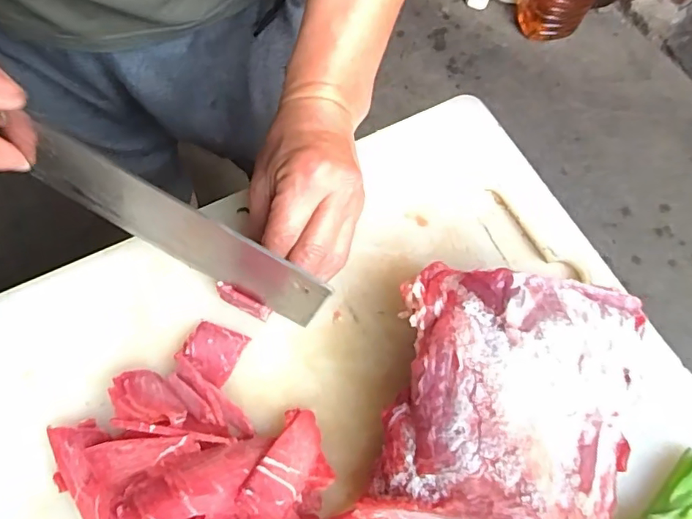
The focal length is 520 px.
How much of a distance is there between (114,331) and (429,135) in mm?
266

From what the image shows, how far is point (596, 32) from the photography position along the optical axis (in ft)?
4.953

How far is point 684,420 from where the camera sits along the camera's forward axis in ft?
1.085

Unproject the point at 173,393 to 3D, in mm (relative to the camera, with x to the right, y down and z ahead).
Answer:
(-105, 81, 312)

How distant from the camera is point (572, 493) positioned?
0.268 meters

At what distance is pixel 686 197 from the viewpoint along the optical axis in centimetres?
124.9

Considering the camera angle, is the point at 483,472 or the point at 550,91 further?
the point at 550,91

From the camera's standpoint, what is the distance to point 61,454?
0.296 metres

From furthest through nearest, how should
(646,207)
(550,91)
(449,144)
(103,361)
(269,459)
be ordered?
(550,91) > (646,207) > (449,144) > (103,361) > (269,459)

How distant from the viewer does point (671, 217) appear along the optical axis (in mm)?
1230

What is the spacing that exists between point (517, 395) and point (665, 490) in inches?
4.70

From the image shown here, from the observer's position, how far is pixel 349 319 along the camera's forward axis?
1.131 feet

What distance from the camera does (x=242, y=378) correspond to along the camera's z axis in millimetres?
326

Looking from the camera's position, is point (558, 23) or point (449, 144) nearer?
point (449, 144)

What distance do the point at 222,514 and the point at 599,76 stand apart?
5.031 feet

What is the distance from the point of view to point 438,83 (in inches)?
55.20

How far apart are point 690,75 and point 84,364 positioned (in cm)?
157.1

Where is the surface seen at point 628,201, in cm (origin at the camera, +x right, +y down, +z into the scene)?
(68.2, -14.1, 128.2)

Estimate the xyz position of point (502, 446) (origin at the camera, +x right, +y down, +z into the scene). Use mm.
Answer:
(76, 92, 259)

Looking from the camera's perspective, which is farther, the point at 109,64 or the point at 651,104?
the point at 651,104

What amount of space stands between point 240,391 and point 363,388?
0.253 feet

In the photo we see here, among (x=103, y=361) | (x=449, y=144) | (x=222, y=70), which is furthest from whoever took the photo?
(x=222, y=70)

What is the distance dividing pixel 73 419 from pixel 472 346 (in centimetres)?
23.8
